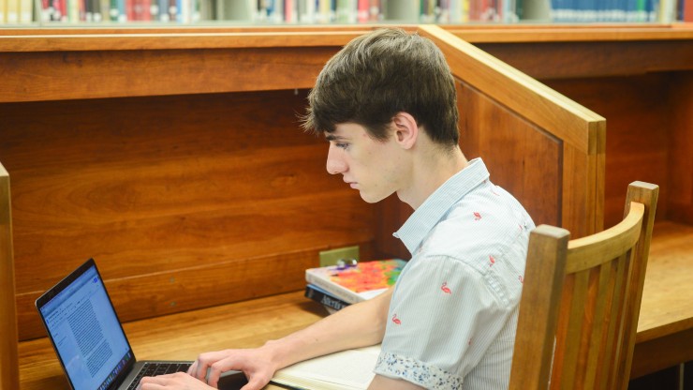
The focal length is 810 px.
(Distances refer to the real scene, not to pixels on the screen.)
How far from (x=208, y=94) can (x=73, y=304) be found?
2.01ft

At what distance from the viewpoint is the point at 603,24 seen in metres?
2.53

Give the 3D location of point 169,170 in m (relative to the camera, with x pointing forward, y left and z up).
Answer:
(1.72, 0.37, 0.05)

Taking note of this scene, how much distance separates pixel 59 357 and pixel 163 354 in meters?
0.36

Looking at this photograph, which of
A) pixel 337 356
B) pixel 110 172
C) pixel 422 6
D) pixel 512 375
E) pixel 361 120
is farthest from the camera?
pixel 422 6

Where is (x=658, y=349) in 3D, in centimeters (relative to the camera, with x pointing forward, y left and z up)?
(164, -63, -31)

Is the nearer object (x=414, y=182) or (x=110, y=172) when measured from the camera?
(x=414, y=182)

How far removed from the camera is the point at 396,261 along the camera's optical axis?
1897mm

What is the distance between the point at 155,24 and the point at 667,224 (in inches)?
61.8

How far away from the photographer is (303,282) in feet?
6.34

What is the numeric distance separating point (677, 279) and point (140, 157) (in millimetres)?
1226

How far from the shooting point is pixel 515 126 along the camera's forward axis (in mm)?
1522

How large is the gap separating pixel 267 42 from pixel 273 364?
629 millimetres

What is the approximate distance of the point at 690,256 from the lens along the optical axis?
6.77ft

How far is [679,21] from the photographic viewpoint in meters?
3.38

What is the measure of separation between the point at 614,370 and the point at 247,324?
82cm

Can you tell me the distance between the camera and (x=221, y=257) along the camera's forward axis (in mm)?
1824

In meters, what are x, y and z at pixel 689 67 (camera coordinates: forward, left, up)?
(2.25, -0.95, 0.35)

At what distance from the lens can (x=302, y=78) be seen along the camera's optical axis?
1629mm

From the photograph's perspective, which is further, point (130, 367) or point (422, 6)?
point (422, 6)

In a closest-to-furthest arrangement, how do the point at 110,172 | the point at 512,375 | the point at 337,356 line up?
1. the point at 512,375
2. the point at 337,356
3. the point at 110,172

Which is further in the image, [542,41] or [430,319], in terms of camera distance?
[542,41]

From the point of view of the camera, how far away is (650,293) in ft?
5.74
